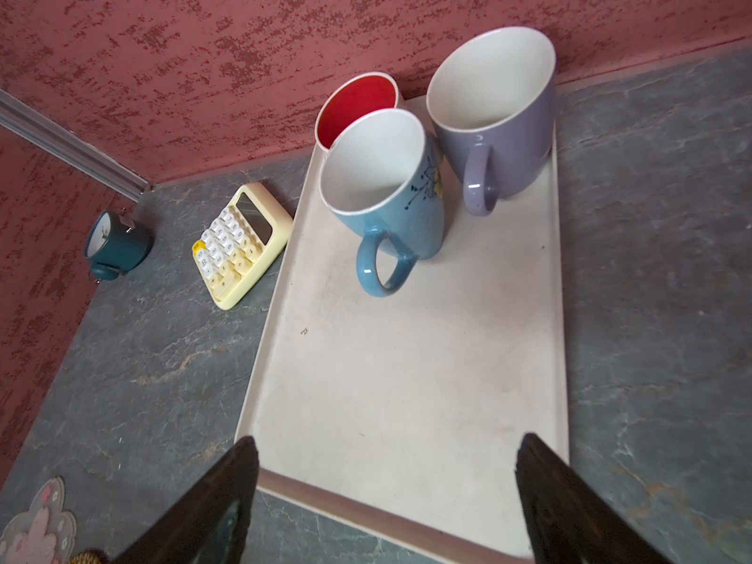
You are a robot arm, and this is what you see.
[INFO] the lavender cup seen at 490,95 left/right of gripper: right
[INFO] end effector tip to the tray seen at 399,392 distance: 167 mm
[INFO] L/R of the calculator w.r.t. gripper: left
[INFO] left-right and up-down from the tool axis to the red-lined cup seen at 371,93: 7 mm left / 96 mm up
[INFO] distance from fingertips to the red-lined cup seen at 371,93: 295 mm
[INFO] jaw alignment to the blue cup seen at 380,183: 1 mm right / 32 mm up
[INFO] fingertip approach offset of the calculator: 296 mm
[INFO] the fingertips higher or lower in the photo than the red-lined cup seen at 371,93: lower
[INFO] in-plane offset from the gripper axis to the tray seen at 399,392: 16 mm right / 107 mm down
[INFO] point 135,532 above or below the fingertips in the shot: below
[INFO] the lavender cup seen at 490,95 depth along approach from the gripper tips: 230 mm
